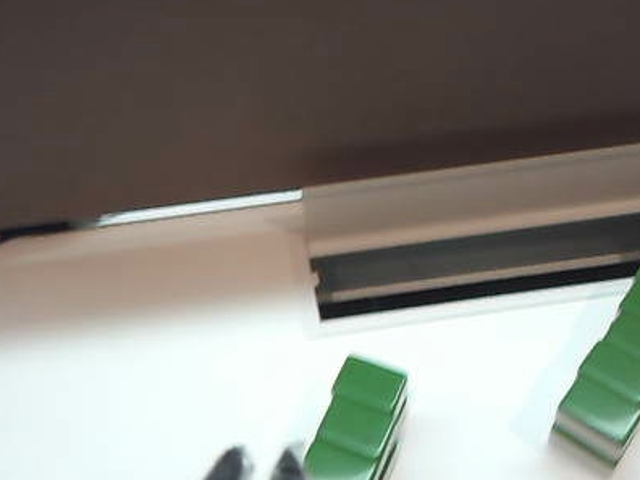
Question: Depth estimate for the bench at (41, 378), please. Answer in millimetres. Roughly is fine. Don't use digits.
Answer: Five hundred sixty-four millimetres

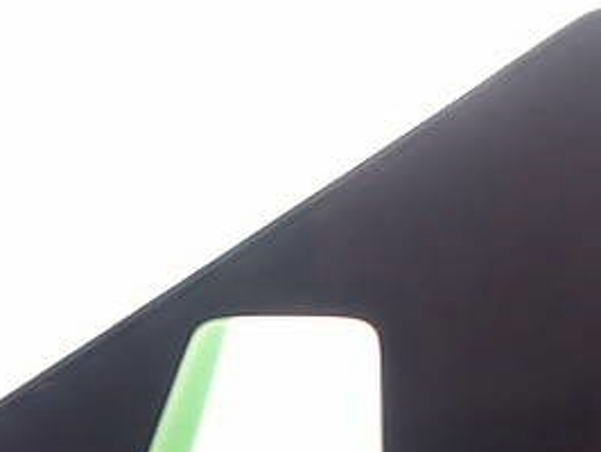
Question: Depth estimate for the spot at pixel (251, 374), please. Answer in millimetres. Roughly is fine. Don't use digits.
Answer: One hundred twenty millimetres

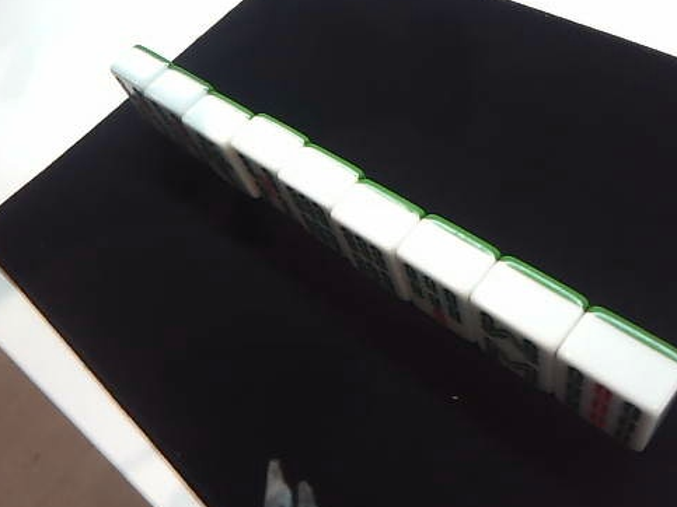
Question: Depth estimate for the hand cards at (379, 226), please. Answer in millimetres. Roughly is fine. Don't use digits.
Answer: Two hundred thirty-seven millimetres

